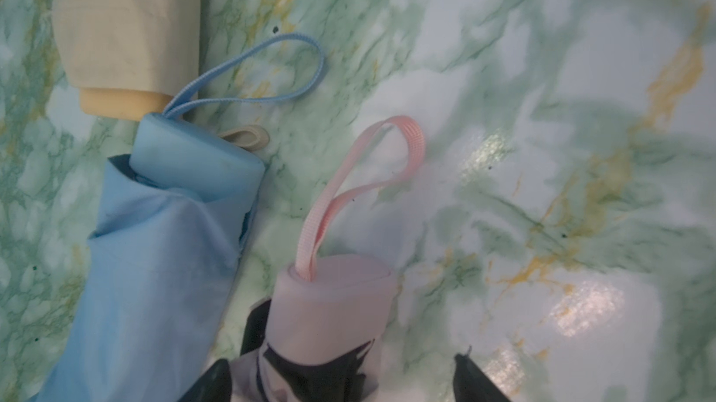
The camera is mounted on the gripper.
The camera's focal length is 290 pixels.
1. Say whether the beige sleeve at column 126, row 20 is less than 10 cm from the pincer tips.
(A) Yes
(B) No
(B) No
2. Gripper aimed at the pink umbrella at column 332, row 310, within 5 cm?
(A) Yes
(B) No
(A) Yes
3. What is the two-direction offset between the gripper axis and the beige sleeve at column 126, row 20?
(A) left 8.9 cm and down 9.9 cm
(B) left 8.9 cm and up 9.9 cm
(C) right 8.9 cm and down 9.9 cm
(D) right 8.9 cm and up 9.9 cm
(B) left 8.9 cm and up 9.9 cm
